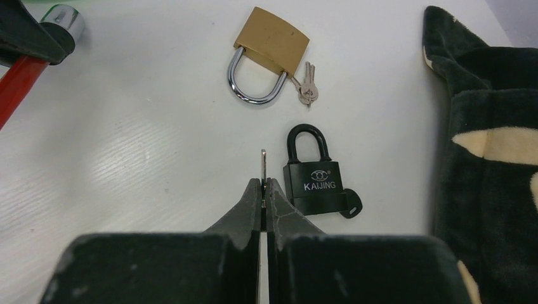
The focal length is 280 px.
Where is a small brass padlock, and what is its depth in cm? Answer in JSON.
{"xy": [271, 42], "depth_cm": 27.2}
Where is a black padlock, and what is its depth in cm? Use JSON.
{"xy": [316, 194], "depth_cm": 24.3}
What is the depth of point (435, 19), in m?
0.368
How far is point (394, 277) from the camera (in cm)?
3.1
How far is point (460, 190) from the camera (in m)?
0.272
